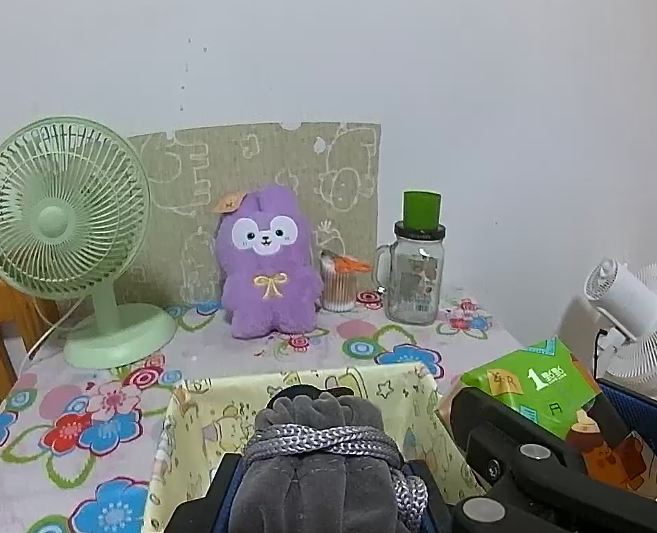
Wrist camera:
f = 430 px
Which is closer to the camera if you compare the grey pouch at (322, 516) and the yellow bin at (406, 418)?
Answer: The grey pouch
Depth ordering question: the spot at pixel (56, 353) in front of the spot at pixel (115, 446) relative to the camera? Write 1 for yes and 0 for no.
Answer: 0
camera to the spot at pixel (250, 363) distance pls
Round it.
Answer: About 20 in
